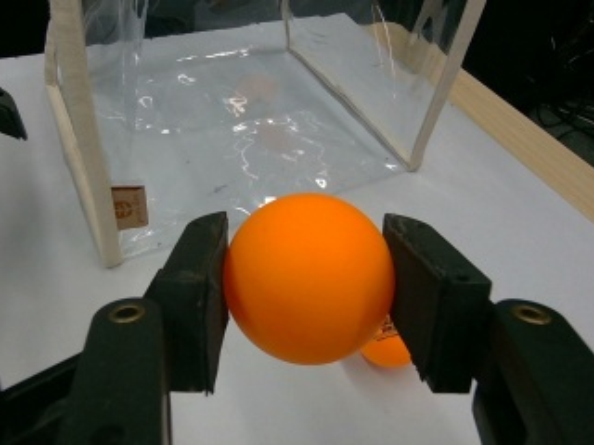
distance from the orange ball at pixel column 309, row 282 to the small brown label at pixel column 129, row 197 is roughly 17.5 centimeters
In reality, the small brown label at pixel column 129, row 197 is 1.6 centimeters wide.
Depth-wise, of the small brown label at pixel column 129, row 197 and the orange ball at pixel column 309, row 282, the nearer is the orange ball.
